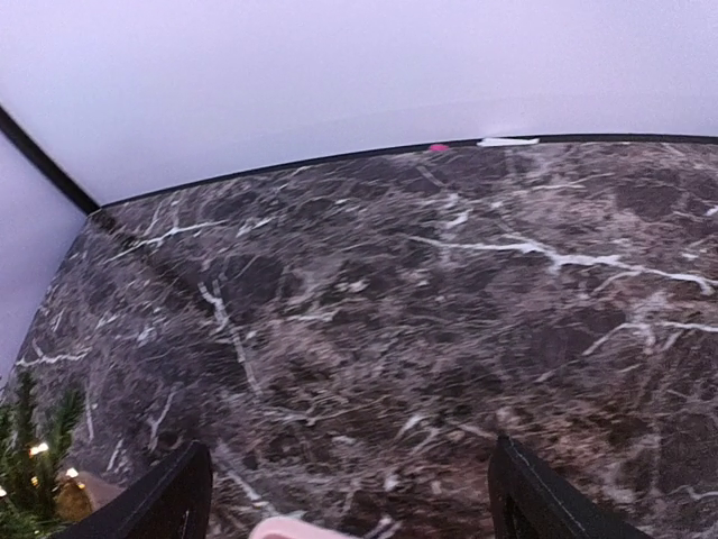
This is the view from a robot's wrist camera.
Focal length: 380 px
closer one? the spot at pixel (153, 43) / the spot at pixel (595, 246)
spot at pixel (595, 246)
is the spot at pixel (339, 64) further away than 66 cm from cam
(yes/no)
No
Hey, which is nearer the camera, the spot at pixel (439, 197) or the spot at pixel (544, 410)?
spot at pixel (544, 410)
